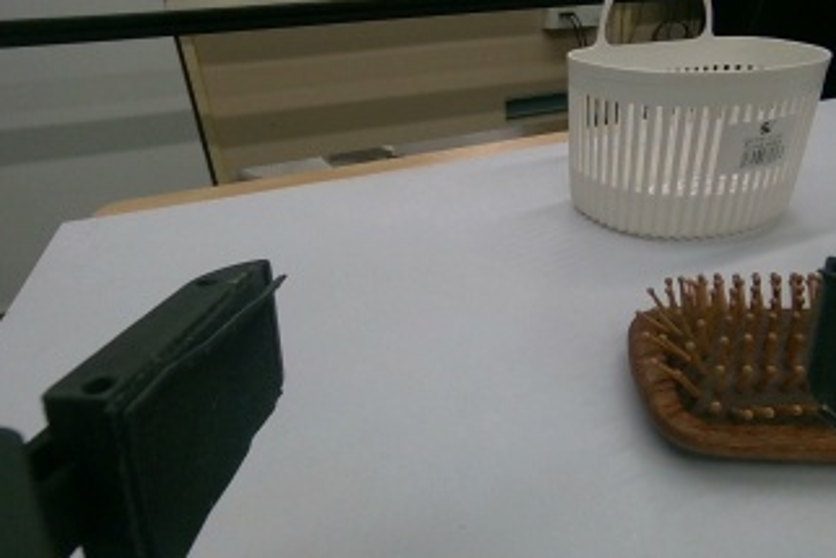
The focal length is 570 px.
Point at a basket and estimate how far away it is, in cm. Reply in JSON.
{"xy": [691, 110], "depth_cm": 30.2}
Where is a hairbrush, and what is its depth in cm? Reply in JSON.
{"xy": [720, 338], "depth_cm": 20.7}
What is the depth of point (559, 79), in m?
1.651
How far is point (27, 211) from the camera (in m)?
1.242
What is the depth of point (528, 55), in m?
1.579
